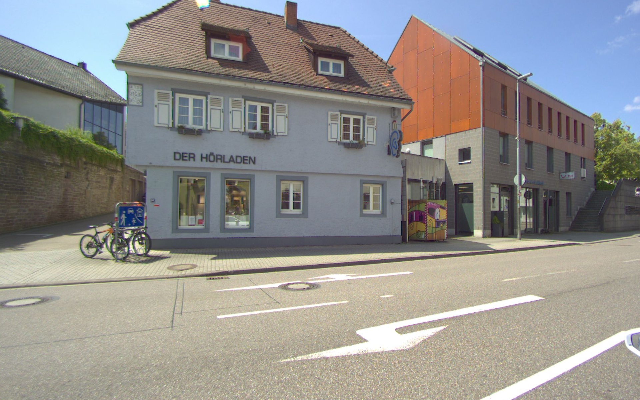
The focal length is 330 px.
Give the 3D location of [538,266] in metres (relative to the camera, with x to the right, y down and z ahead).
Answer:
(5.77, 1.66, 8.78)

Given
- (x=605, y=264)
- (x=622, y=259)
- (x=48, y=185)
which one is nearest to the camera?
(x=605, y=264)

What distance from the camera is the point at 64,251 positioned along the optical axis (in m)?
10.0

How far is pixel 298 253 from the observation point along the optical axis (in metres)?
10.7

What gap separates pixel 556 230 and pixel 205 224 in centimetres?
2366

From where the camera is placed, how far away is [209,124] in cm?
1148

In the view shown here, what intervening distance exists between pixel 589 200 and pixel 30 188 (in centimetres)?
3905

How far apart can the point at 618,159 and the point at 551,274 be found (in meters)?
35.4

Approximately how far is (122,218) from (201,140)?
3613mm

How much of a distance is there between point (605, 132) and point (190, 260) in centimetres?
4034

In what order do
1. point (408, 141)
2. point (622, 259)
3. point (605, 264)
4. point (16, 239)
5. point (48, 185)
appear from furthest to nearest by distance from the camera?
point (408, 141)
point (48, 185)
point (16, 239)
point (622, 259)
point (605, 264)

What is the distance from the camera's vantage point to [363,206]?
15501 millimetres

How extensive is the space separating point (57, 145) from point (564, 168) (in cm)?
3549

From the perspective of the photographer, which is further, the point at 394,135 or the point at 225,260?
the point at 394,135

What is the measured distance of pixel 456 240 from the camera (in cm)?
1509

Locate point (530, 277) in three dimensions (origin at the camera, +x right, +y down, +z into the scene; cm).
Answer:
(462, 161, 727)

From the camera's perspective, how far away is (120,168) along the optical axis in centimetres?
2777

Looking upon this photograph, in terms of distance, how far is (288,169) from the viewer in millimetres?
12383

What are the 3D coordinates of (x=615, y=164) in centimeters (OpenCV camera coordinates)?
(2978, -372, 3334)

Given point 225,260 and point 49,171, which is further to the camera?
point 49,171

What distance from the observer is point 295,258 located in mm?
9809

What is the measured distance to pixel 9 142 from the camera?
15.0 metres

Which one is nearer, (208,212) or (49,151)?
(208,212)
